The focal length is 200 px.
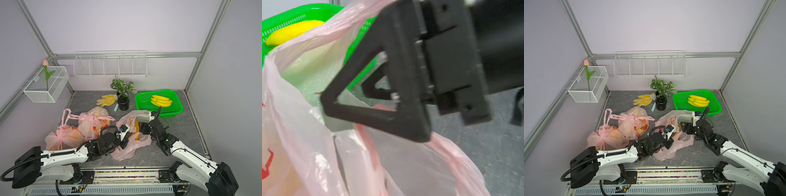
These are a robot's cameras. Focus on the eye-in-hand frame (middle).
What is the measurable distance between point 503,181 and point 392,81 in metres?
0.31

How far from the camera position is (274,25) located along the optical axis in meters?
0.43

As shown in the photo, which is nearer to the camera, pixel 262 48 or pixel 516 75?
pixel 516 75

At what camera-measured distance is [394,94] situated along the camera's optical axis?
0.10 meters

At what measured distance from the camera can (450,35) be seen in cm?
10.2

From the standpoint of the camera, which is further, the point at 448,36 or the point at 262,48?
the point at 262,48

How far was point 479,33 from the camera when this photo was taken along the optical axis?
0.11 meters

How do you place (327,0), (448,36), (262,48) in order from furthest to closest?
(327,0) → (262,48) → (448,36)

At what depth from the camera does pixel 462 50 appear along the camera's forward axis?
0.10 metres

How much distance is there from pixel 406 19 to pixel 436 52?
0.070 ft

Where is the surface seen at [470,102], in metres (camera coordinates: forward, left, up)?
(0.108, -0.037, -0.003)

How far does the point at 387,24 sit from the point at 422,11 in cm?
2.2

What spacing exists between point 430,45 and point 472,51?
0.060 ft

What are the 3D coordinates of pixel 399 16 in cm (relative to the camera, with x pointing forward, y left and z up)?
(10.0, -0.2, 3.6)

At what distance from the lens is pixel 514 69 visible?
4.36 inches

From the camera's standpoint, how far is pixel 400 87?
10.1 centimetres

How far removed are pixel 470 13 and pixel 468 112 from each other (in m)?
0.05

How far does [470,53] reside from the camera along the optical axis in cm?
10.1

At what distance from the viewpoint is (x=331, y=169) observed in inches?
3.35

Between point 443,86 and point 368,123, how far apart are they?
1.69 inches

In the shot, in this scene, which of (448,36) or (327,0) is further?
(327,0)

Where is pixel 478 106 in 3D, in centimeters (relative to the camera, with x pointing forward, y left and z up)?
(10.8, -4.0, -0.5)

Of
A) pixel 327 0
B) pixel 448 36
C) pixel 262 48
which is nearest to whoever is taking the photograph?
pixel 448 36
